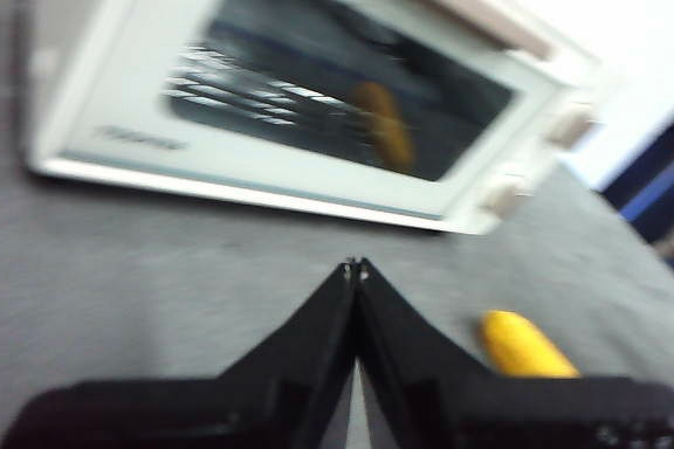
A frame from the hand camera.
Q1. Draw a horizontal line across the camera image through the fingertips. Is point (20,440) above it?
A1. No.

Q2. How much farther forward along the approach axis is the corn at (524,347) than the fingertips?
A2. The corn at (524,347) is 0.201 m ahead.

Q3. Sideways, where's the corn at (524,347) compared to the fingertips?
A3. 0.117 m to the right.

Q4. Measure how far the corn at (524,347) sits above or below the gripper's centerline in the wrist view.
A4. Should be 0.177 m down.

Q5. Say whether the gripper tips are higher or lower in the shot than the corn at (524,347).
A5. The gripper tips are higher in the shot.

